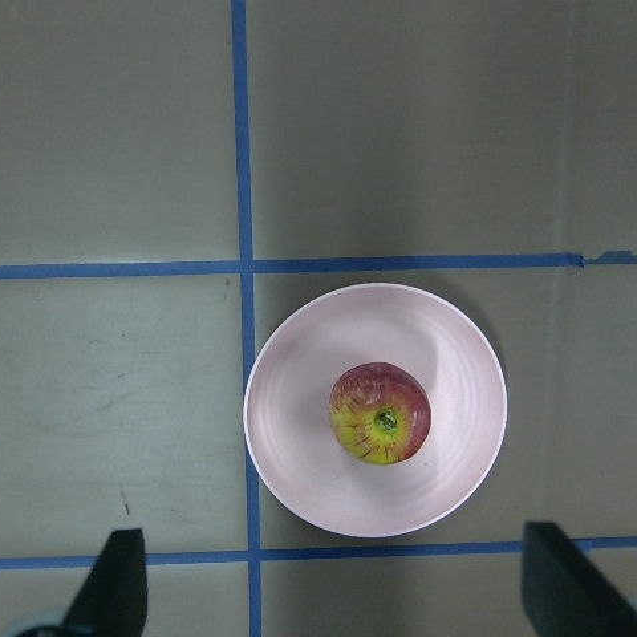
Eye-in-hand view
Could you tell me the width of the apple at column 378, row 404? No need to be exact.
Looks like 7cm.

